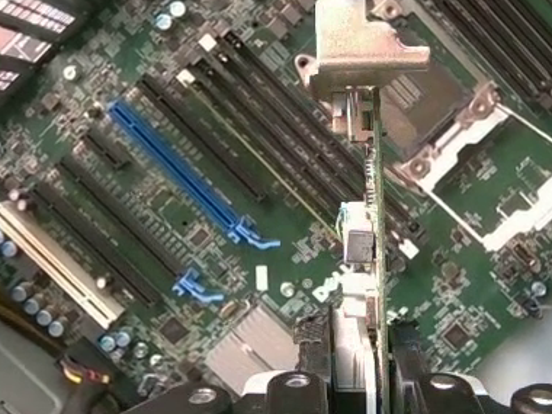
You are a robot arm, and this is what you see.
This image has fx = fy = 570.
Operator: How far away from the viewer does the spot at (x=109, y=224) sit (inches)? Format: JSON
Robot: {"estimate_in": 12.6}
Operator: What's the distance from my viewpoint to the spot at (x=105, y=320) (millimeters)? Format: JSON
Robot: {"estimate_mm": 312}
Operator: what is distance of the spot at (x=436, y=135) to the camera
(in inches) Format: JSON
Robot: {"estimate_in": 11.8}
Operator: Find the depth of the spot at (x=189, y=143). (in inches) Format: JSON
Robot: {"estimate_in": 12.2}
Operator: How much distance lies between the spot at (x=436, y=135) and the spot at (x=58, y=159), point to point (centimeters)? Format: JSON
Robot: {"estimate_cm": 20.4}
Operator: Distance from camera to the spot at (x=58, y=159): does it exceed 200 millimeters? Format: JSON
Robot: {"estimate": true}
